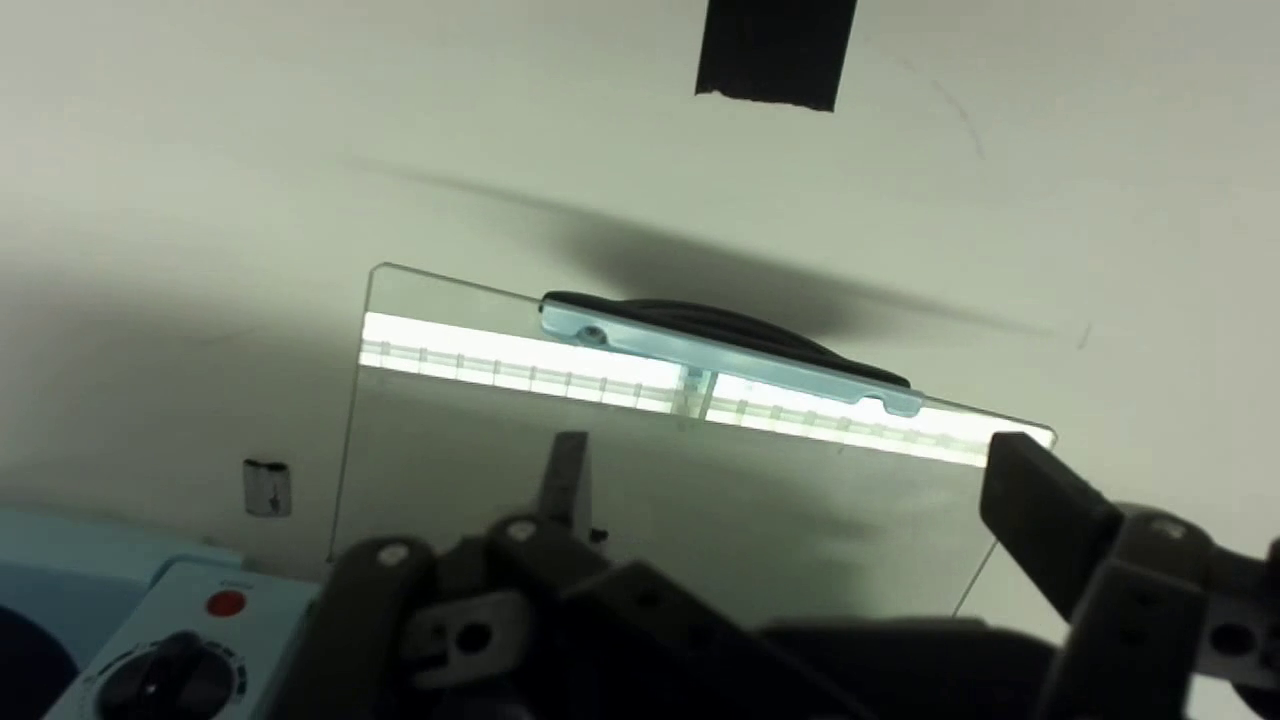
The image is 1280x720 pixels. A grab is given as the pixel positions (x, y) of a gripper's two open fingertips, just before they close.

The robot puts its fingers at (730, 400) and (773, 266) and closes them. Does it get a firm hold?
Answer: Yes

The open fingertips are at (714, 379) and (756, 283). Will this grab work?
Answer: Yes

